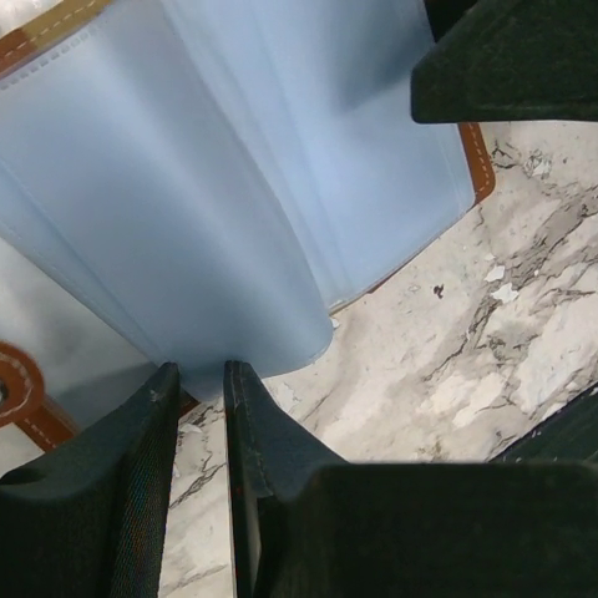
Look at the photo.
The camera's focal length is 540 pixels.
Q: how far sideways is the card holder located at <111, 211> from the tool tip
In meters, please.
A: From here, 0.019 meters left.
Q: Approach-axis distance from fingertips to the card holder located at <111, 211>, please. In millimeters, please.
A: That'd be 14 millimeters.
